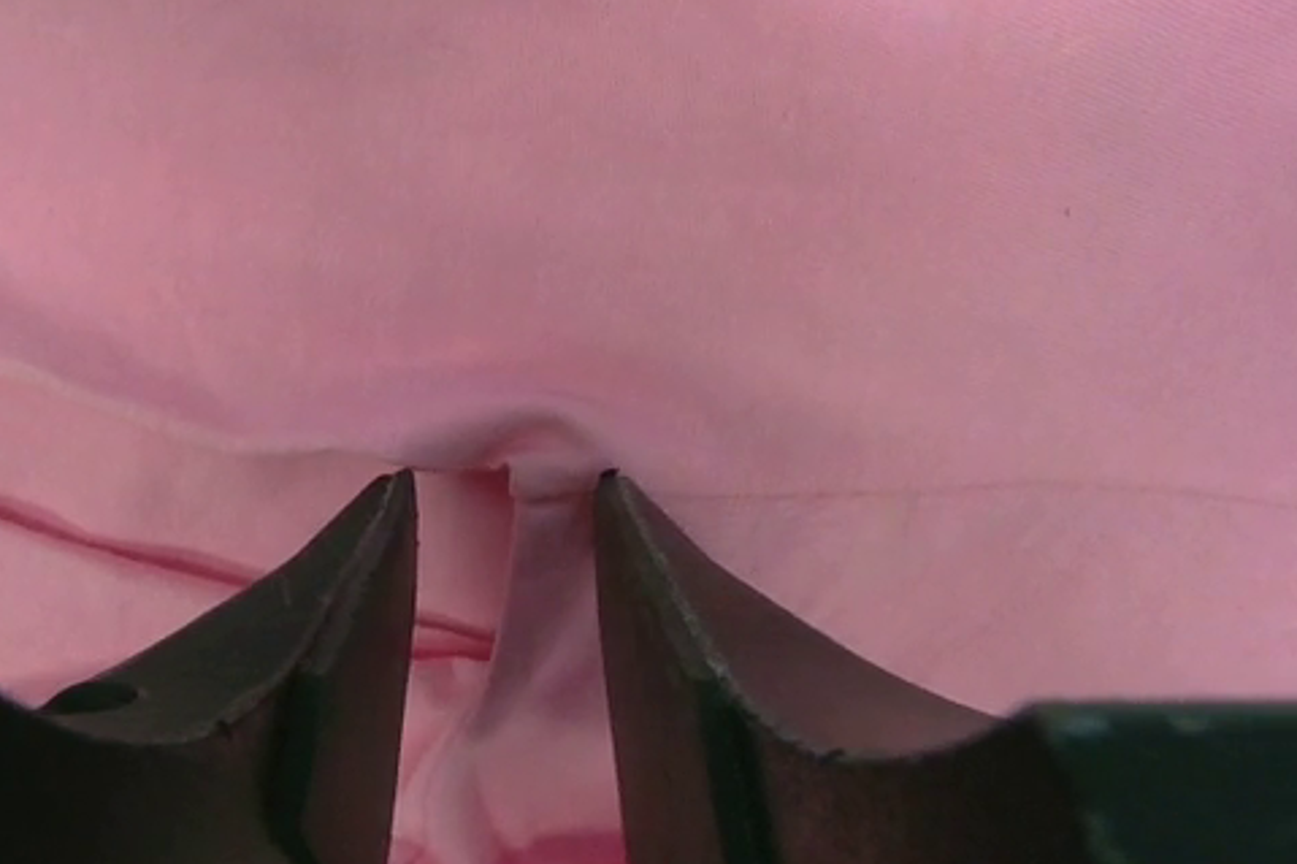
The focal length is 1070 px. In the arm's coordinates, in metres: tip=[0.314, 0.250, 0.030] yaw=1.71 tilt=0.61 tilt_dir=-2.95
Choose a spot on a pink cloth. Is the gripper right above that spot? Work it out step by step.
Pink cloth: at (174, 120)
Spot straight below the gripper: (505, 478)
Gap right in the picture ≈ -0.047 m
Gap up in the picture ≈ 0.051 m
Picture right, in the arm's axes = (cos(yaw), sin(yaw)) = (cos(1.71), sin(1.71)) = (-0.139, 0.990)
Picture up, in the arm's axes = (-sin(yaw), cos(yaw)) = (-0.990, -0.139)
Move = gap right × picture right + gap up × picture up = -0.047 × (-0.139, 0.990) + 0.051 × (-0.990, -0.139) = (-0.044, -0.054) m
Target = tip + move = (0.314, 0.250) + (-0.044, -0.054) = (0.270, 0.196) m
Distance to move = √((-0.044)² + (-0.054)²) = 0.070 m
Lined up (within 0.02 m)? 0.070 ≥ 0.02, so no
